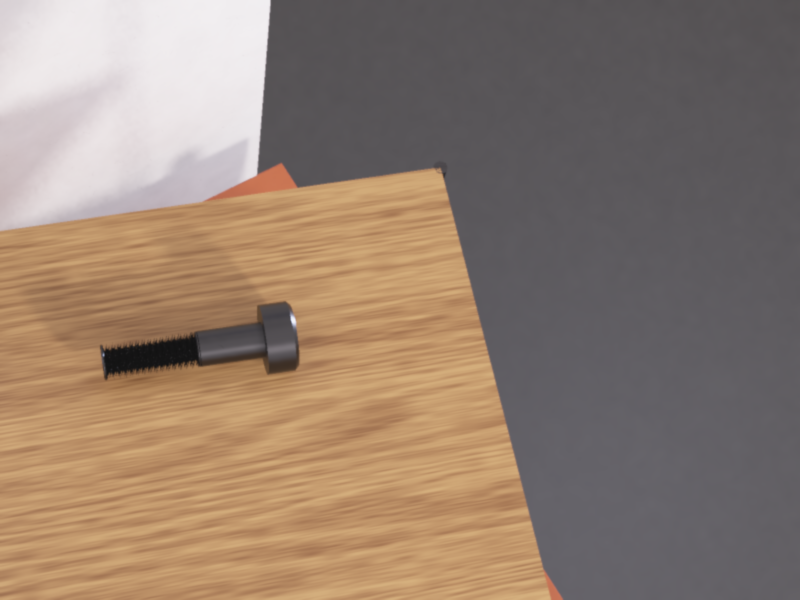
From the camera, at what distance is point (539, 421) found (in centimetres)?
224.6

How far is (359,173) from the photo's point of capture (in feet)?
7.762

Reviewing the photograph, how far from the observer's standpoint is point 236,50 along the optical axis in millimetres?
1436

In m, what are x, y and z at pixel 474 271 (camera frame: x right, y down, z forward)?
(0.108, -0.041, 2.325)

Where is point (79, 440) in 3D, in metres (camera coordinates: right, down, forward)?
(-0.169, 0.074, 0.848)

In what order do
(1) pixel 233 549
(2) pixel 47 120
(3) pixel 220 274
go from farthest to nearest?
1. (2) pixel 47 120
2. (3) pixel 220 274
3. (1) pixel 233 549

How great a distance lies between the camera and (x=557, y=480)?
2.215 meters

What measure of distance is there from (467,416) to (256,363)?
4.68 inches

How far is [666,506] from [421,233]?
1387 millimetres

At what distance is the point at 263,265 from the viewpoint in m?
0.899

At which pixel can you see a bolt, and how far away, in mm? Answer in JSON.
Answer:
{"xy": [216, 346], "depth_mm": 847}

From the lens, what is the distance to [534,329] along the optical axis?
7.548ft

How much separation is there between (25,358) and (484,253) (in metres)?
1.515

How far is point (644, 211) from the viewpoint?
7.864 feet

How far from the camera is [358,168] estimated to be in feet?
7.772

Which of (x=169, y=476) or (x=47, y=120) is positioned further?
(x=47, y=120)

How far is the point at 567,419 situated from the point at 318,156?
0.532 meters

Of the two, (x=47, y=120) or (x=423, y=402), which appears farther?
(x=47, y=120)
